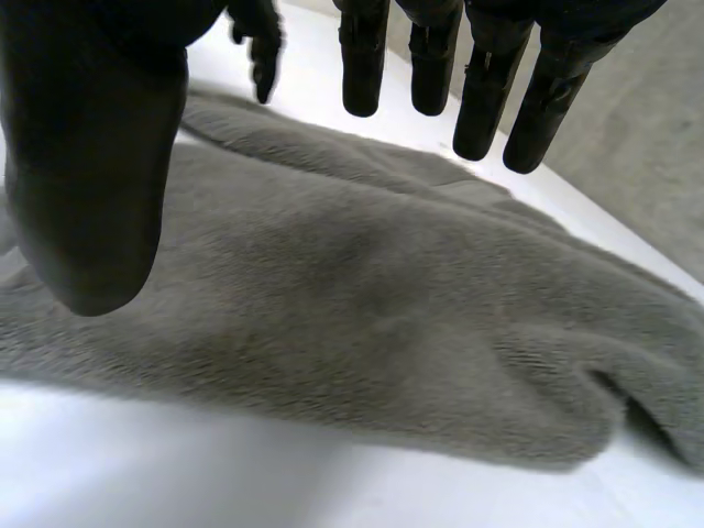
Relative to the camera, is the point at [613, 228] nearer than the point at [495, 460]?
nope

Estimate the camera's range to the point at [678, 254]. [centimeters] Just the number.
62.9

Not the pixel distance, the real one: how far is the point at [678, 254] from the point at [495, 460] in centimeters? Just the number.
59.7

